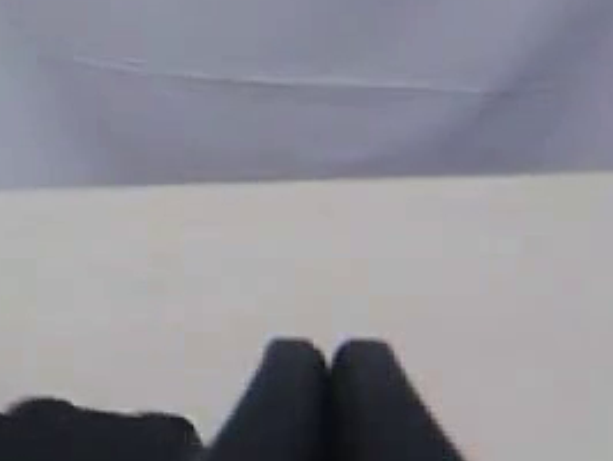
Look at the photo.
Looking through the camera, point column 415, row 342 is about 581mm away.
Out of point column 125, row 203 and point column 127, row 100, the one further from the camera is point column 127, row 100.
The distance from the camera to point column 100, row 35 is 1105mm.
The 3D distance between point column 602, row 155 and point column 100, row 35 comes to 509mm.
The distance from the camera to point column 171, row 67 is 1122mm.
